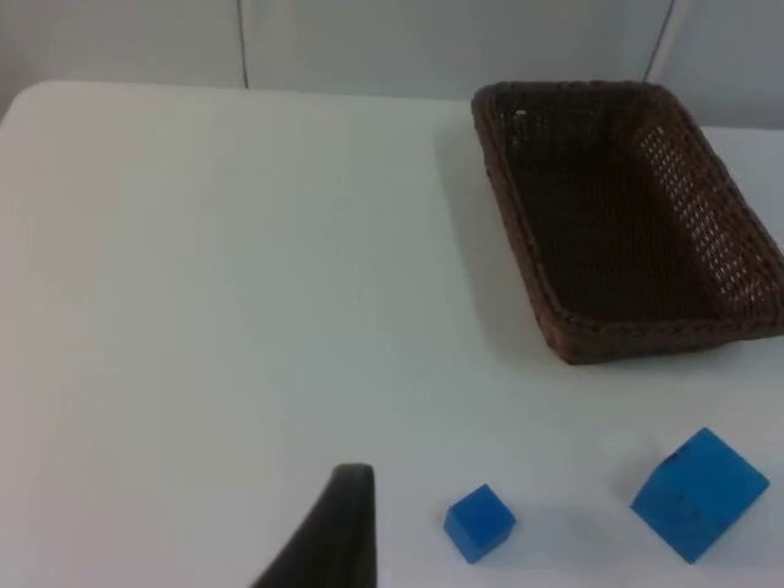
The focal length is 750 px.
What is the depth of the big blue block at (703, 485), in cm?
45.5
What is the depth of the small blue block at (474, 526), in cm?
46.0
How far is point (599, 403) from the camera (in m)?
0.529
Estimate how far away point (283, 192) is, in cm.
65.1
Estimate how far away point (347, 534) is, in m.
0.085
